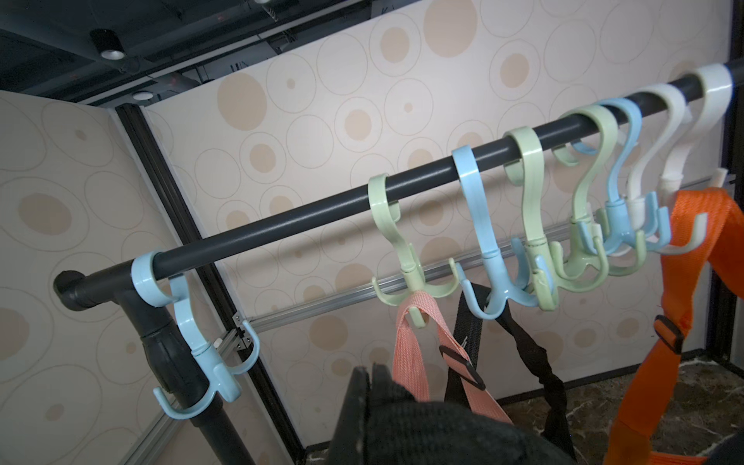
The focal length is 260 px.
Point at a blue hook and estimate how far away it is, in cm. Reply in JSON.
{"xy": [507, 289], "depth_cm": 21.3}
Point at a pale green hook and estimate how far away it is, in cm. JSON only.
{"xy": [386, 212], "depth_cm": 18.6}
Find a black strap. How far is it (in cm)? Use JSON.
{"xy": [533, 354], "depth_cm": 30.7}
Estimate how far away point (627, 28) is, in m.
0.52
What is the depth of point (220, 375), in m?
0.23
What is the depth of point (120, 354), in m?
0.41
